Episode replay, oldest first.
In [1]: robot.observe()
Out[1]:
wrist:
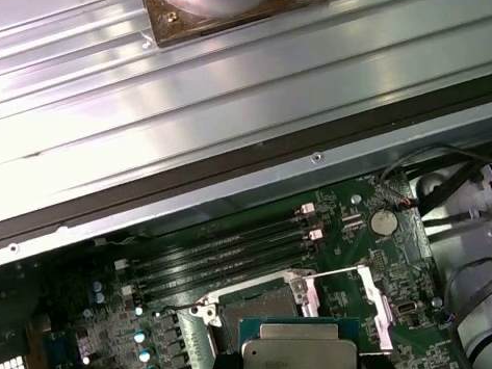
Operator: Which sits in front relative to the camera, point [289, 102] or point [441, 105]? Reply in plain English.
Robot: Looking at point [289, 102] and point [441, 105], what sits nearer the lens is point [441, 105].
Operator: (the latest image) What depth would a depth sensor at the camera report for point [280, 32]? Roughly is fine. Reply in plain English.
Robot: From the lens, point [280, 32] is about 0.37 meters away.
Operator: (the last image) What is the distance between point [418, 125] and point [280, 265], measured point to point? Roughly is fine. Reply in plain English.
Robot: Between point [418, 125] and point [280, 265], the distance is 0.17 meters.
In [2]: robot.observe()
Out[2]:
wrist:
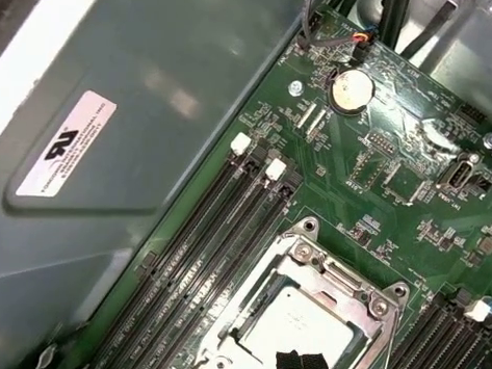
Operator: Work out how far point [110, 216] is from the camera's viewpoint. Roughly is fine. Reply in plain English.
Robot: From the lens, point [110, 216] is about 0.16 meters away.
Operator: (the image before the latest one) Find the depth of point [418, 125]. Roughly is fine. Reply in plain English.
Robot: The z-distance from the camera to point [418, 125] is 0.18 meters.
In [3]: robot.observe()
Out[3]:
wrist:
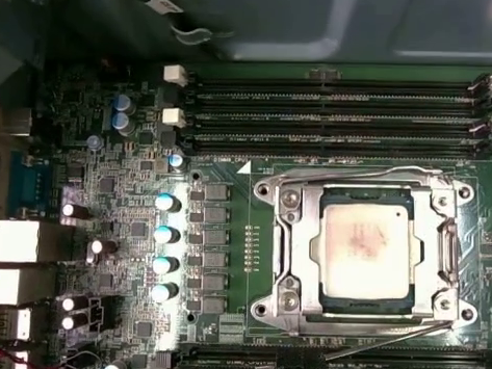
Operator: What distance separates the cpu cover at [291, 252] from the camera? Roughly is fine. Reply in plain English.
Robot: The range from the camera to the cpu cover at [291, 252] is 0.18 meters.
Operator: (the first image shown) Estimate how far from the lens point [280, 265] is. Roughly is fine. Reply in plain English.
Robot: Relative to the camera, point [280, 265] sits at a depth of 0.32 meters.
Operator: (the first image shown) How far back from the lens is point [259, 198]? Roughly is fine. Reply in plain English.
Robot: Point [259, 198] is at a depth of 0.30 meters.
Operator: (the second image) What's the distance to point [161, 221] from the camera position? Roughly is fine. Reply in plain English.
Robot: The distance between the camera and point [161, 221] comes out to 0.21 meters.
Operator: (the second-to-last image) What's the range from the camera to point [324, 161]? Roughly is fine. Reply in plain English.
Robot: In camera coordinates, point [324, 161] has a depth of 0.21 meters.
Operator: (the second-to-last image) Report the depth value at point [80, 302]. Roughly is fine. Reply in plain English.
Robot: The distance between the lens and point [80, 302] is 0.21 meters.
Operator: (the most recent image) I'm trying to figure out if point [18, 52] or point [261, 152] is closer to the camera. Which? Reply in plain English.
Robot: Of point [18, 52] and point [261, 152], the camera is closer to point [18, 52].
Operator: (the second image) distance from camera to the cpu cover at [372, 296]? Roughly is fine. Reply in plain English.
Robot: The cpu cover at [372, 296] lies at roughly 0.19 meters from the camera.
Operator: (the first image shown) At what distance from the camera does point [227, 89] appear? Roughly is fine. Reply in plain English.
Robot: The camera sees point [227, 89] at a depth of 0.37 meters.
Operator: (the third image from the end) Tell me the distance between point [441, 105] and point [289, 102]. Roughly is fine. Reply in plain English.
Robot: Between point [441, 105] and point [289, 102], the distance is 0.20 meters.
